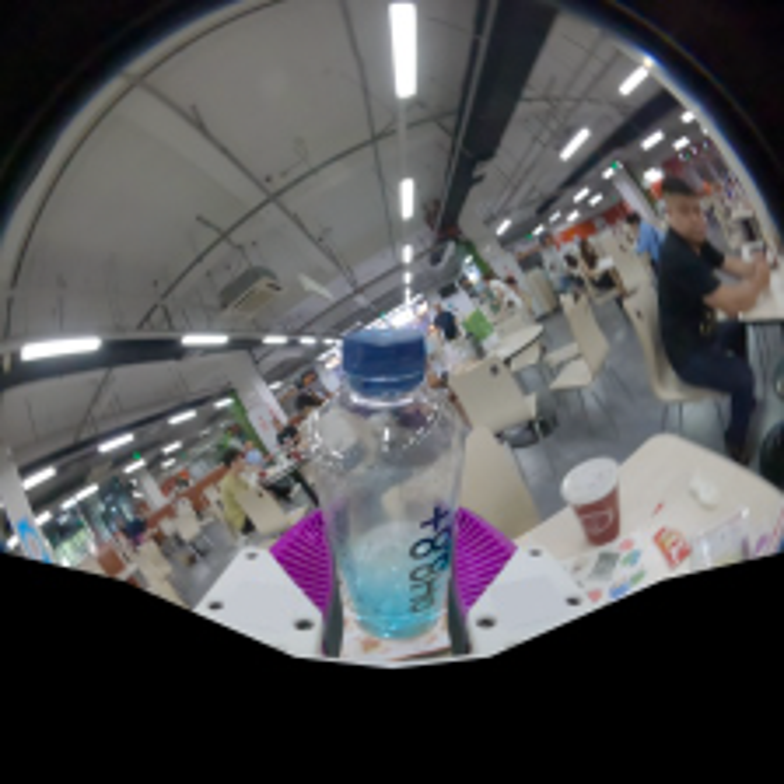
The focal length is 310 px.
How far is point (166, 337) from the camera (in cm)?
301.5
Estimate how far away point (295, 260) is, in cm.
485.2
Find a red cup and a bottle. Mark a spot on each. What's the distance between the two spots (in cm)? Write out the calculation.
Red cup: at (589, 488), depth ≈ 33.6 cm
Bottle: at (386, 446), depth ≈ 8.8 cm
Offset in the image plane ≈ 29.2 cm
Depth offset = 33.6 - 8.8 = 24.8 cm
Straight-line distance = √(offset in the image plane² + depth offset²) = √(29.2² + 24.8²) = 38.3 cm
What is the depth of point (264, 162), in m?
2.387
